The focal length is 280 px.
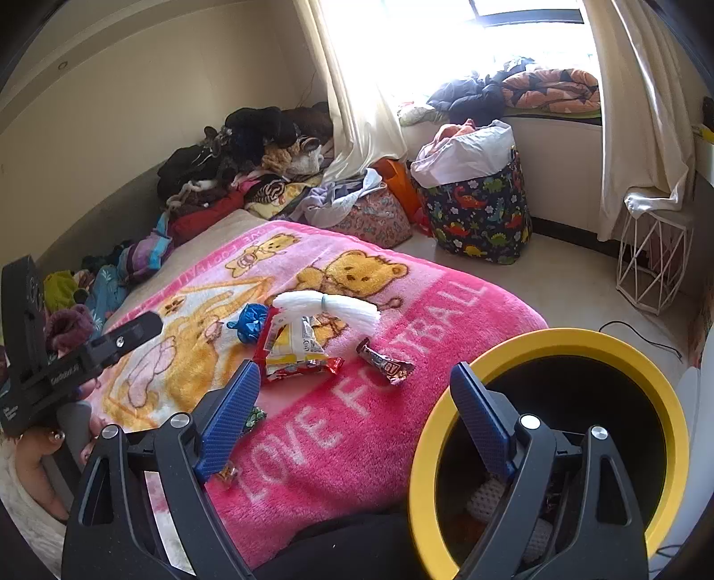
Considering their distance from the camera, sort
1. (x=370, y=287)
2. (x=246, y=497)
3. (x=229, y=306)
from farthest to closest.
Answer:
(x=229, y=306) → (x=370, y=287) → (x=246, y=497)

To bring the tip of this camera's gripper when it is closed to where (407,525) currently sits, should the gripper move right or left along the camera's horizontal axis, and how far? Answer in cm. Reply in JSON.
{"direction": "right", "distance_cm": 4.3}

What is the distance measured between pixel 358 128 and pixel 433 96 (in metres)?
0.534

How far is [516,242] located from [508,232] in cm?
8.8

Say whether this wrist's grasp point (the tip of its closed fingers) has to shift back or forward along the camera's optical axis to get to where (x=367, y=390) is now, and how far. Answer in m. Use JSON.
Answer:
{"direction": "forward", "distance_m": 0.145}

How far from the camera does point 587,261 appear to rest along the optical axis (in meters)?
0.949

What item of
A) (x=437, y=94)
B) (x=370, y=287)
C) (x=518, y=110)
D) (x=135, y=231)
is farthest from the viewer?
(x=135, y=231)

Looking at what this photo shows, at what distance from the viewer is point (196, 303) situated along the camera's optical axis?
0.572 m

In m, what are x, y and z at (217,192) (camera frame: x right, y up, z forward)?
(-0.882, 0.640, 1.511)

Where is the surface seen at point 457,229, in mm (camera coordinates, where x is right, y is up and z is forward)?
(462, 288, 1164)

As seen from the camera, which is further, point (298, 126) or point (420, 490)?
point (298, 126)

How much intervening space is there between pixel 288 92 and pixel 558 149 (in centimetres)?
233.9

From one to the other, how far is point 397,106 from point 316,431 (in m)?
1.871

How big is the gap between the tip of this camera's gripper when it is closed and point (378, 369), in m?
0.174

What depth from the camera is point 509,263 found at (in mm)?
1130

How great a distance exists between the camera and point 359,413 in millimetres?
254

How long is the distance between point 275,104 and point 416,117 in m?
1.445

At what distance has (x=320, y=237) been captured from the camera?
64.4 centimetres

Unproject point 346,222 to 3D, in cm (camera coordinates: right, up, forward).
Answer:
(-4.6, 36.7, 139.6)

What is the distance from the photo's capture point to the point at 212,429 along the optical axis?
2.95 inches

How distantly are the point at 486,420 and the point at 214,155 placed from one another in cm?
196.4

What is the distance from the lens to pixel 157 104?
4.785 feet

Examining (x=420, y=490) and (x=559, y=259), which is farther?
(x=559, y=259)

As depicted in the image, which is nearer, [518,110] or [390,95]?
[518,110]

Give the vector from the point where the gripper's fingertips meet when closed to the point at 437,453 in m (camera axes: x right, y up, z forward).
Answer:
(0.059, -0.082, 0.040)

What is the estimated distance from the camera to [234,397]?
0.306 feet

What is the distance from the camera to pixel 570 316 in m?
0.792
